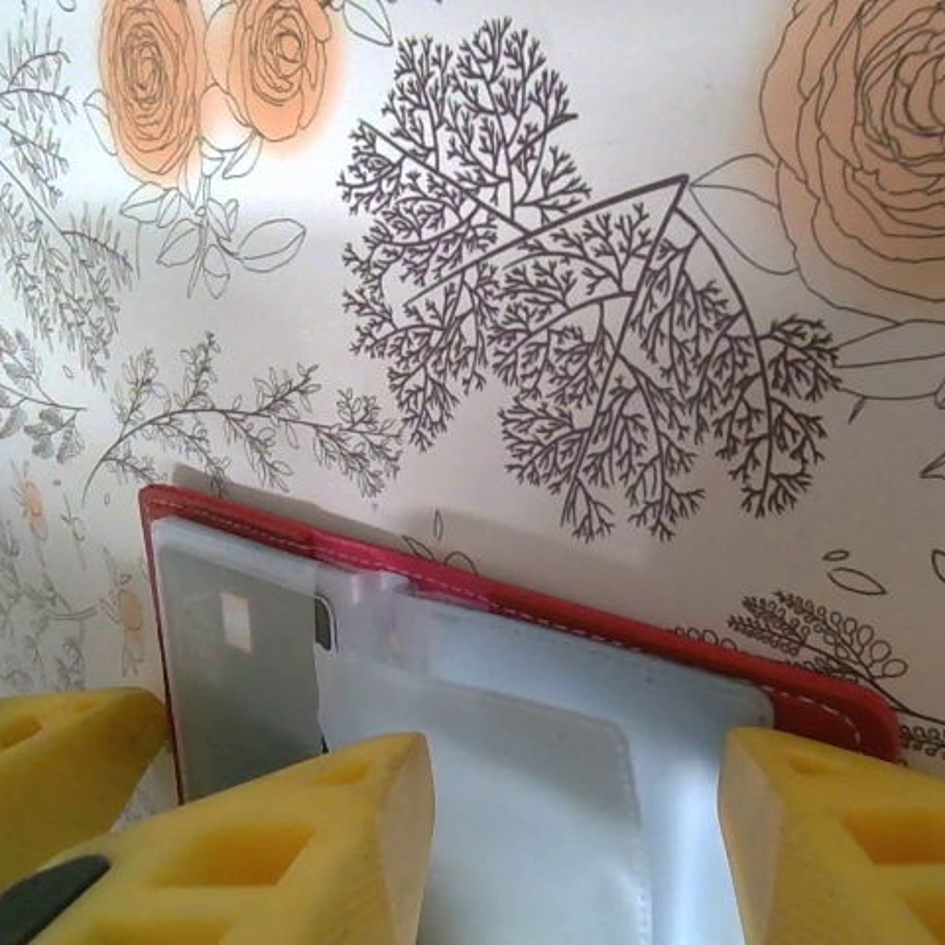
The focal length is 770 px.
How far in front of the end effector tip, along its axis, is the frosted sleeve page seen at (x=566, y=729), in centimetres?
~1.2 centimetres
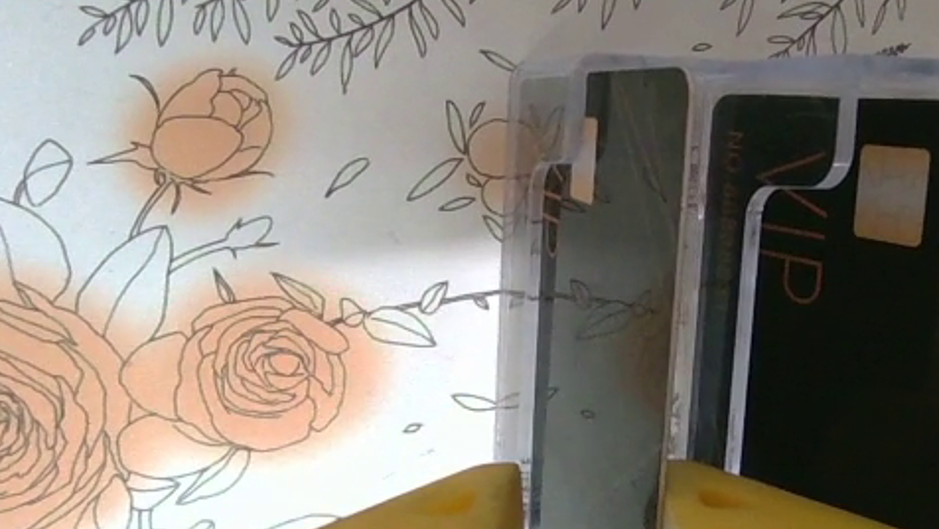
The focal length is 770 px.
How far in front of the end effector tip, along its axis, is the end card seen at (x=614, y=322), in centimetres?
~1.6 centimetres
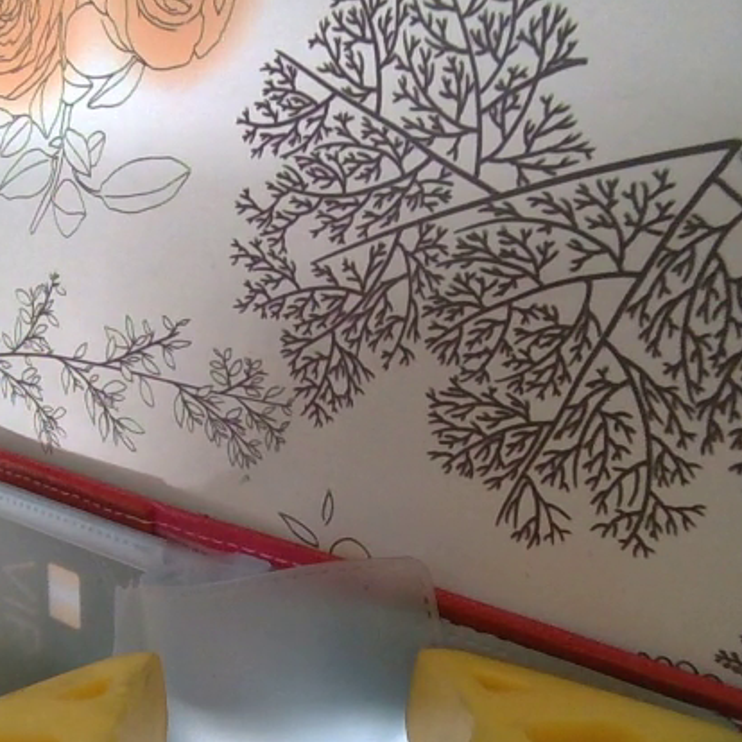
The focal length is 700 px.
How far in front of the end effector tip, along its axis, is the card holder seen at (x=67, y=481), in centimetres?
~4.8 centimetres
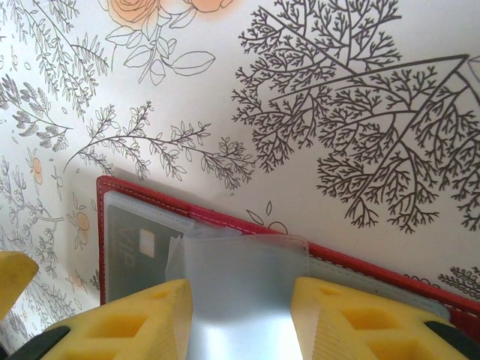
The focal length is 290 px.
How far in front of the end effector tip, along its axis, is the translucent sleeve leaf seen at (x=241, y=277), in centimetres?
~0.5 centimetres
